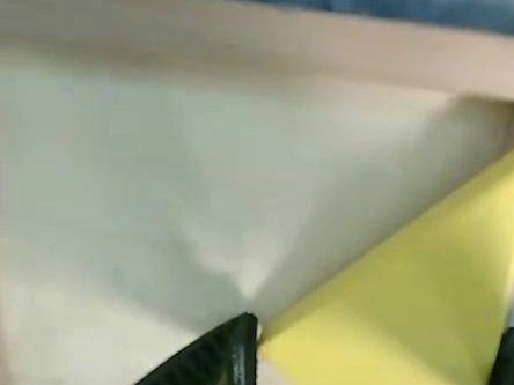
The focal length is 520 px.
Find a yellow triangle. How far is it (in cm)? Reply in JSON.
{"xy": [416, 326], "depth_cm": 10.4}
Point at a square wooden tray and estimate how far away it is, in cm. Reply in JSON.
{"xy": [255, 24], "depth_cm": 8.3}
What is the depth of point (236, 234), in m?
0.107
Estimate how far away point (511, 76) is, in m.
0.087
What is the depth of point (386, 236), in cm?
10.7
